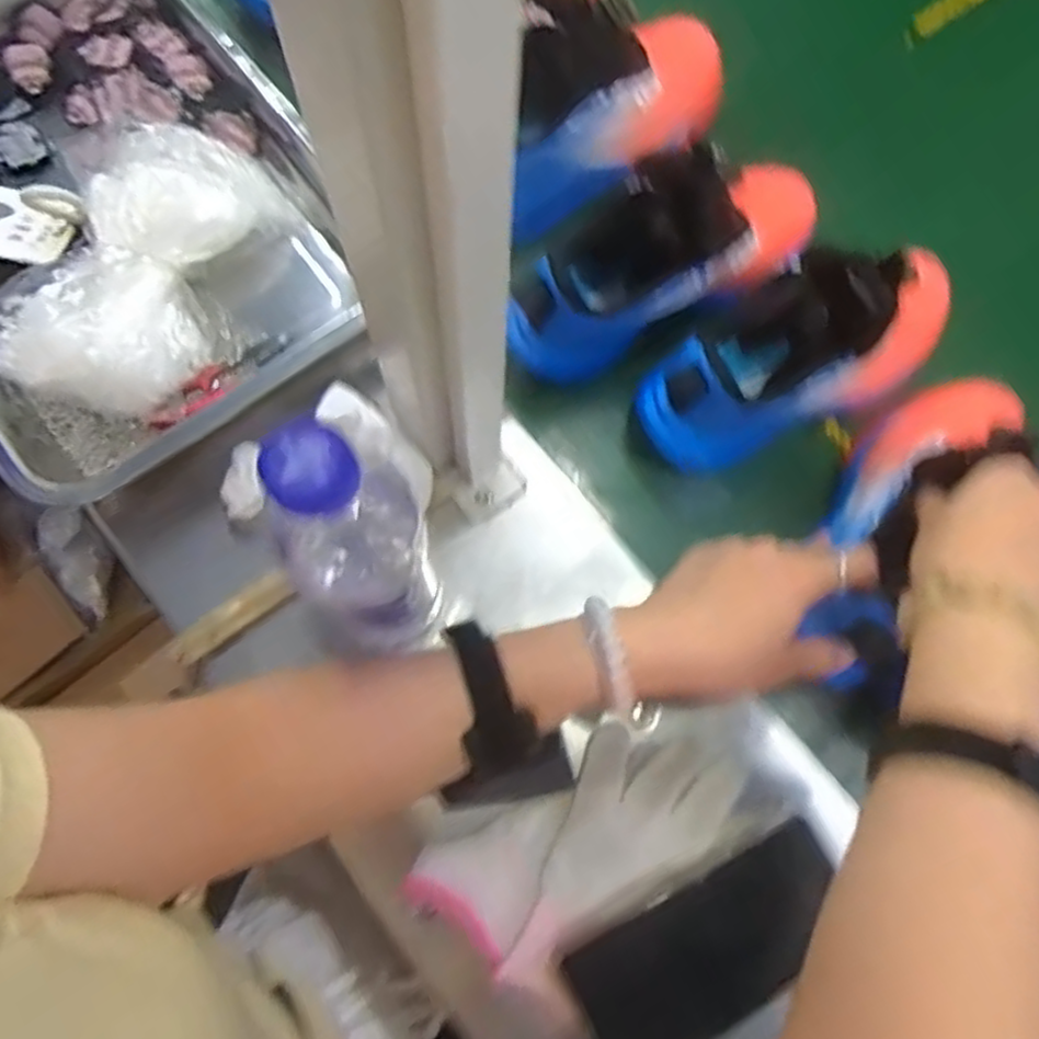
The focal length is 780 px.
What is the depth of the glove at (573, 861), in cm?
41.4
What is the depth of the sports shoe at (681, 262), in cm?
48.2
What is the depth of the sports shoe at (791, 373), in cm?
46.7
